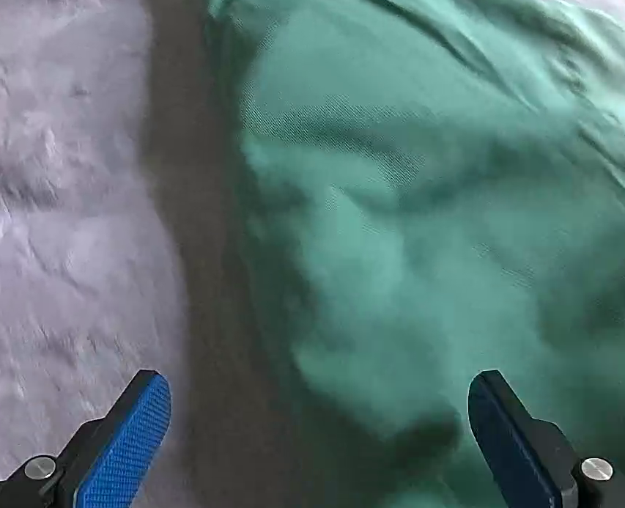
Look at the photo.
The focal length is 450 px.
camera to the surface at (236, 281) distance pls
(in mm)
195 millimeters
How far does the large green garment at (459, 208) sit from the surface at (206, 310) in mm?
113 millimeters
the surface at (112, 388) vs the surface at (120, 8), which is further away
the surface at (120, 8)
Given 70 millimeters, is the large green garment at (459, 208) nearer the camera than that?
nope
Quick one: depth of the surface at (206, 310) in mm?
193 millimeters
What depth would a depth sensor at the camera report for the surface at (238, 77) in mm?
182 millimeters
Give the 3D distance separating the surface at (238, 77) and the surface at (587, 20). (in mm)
202 millimeters
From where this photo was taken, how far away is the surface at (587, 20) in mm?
202 millimeters
